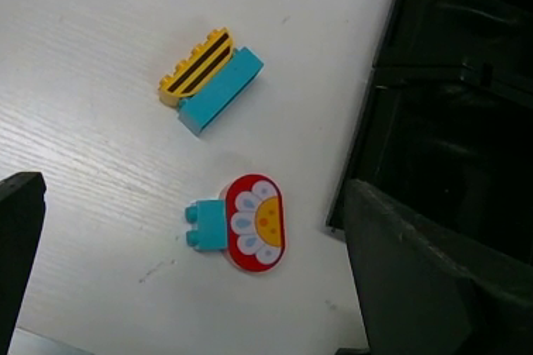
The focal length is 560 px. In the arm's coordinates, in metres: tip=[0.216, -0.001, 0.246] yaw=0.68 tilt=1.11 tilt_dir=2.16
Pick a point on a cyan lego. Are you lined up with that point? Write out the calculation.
Cyan lego: at (209, 226)
Spot straight below the gripper: (147, 226)
Gap right in the image ~ 0.038 m
Gap up in the image ~ -0.001 m
Image right, in the arm's axes = (cos(yaw), sin(yaw)) = (cos(0.68), sin(0.68)) = (0.778, 0.629)
Image up, in the arm's axes = (-sin(yaw), cos(yaw)) = (-0.629, 0.778)
Move = gap right * image right + gap up * image up = 0.038 * (0.778, 0.629) + (-0.001) * (-0.629, 0.778) = (0.030, 0.023) m
New position = tip + move = (0.216, -0.001) + (0.030, 0.023) = (0.246, 0.022) m
Length of the move = sqrt(0.030**2 + 0.023**2) = 0.038 m
Lined up (within 0.02 m)? 0.038 >= 0.02, so no
